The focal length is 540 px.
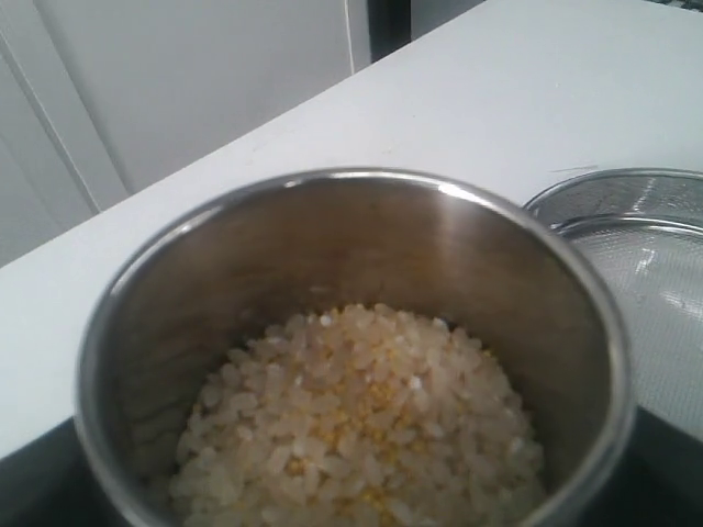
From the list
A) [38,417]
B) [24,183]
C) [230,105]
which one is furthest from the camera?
[230,105]

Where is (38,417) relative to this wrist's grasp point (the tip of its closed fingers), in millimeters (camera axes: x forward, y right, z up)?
(201, -184, -73)

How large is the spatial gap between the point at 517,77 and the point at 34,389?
0.501 meters

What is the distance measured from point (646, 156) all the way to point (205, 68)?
2.447 feet

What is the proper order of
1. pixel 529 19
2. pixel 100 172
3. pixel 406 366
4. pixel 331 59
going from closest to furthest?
pixel 406 366 → pixel 529 19 → pixel 100 172 → pixel 331 59

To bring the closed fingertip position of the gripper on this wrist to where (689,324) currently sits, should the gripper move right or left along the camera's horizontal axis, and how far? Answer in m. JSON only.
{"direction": "right", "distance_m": 0.197}

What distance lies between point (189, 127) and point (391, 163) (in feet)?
2.061

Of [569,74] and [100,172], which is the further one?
[100,172]

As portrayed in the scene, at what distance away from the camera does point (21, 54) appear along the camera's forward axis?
760 mm

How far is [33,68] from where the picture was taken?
0.778 m

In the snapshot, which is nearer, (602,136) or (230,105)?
(602,136)

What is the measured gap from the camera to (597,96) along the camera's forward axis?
1.690 feet

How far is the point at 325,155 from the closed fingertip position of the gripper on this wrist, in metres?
0.387

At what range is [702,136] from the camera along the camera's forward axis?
0.451 m

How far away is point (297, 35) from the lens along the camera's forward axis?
101.7 centimetres

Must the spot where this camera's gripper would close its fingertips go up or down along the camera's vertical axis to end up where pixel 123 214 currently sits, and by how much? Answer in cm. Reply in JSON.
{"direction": "up", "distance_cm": 5.2}

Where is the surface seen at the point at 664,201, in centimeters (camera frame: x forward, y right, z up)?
(35.3, 20.3, 2.4)

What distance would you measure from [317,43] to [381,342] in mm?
1025

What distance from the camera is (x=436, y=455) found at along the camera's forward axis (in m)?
0.075

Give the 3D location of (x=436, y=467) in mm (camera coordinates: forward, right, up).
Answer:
(72, 11, -30)

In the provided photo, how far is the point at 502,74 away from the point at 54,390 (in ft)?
1.605

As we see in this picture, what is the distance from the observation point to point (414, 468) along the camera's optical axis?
71 mm

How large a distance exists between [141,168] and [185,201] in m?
0.569

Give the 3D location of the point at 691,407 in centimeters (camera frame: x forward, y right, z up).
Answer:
(28.1, 17.6, -8.7)

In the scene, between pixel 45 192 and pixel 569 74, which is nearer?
pixel 569 74

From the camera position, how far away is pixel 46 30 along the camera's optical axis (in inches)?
30.22

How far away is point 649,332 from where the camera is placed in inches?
12.51
